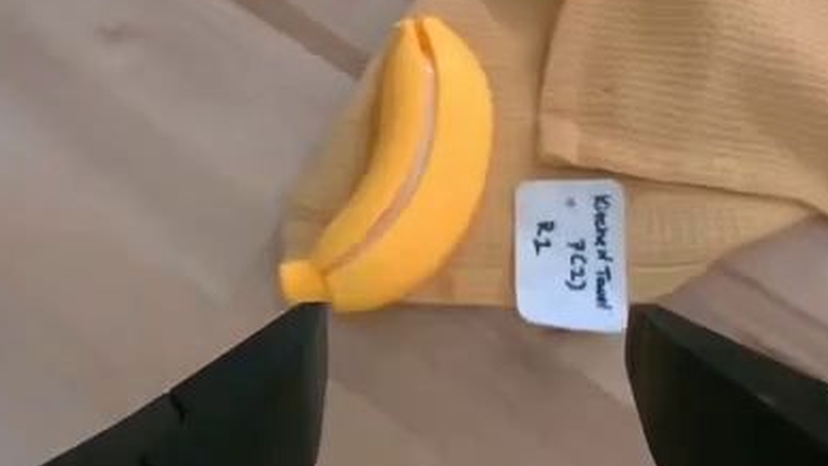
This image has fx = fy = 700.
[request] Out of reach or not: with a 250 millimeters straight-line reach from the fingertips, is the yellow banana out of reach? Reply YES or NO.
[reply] NO
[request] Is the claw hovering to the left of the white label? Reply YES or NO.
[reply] YES
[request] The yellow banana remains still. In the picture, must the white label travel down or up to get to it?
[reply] up
